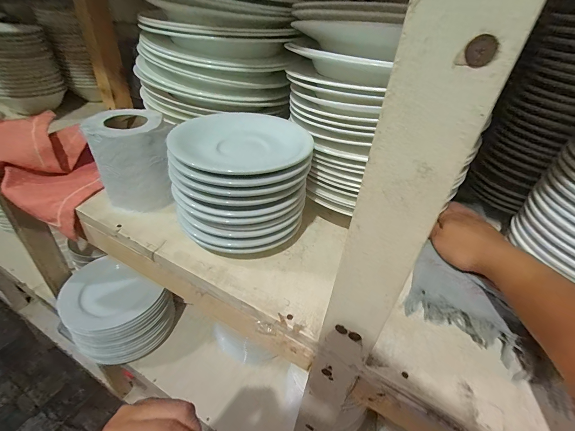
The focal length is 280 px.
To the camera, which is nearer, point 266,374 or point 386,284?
point 386,284

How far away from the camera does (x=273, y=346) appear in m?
0.266

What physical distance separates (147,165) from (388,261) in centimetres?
28.4

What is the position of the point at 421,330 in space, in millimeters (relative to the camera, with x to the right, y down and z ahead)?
(118, 102, 247)

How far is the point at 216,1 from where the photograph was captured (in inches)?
15.74

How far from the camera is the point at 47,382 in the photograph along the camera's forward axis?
1299mm

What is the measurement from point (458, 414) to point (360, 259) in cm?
14.0

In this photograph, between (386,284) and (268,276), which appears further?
(268,276)

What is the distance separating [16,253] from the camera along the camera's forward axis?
1.134m

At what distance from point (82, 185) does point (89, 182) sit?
0.010m

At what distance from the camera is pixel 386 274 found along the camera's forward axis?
0.164 m

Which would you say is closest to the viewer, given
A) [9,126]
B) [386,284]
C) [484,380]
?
[386,284]

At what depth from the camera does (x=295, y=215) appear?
0.292 m

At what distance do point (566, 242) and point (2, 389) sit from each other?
6.617ft

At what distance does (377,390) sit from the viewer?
8.87 inches

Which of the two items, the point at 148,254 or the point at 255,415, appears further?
the point at 255,415

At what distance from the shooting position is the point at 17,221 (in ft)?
1.604

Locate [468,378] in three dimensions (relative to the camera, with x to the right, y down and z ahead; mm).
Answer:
(140, 126, 216)

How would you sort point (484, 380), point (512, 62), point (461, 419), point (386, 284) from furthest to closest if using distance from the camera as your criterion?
point (484, 380) → point (461, 419) → point (386, 284) → point (512, 62)

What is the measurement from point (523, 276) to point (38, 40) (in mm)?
769

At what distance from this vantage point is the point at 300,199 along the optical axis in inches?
11.28

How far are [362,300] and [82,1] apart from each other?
0.682 meters

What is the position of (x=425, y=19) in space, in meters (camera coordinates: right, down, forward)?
(0.049, -0.069, 0.099)
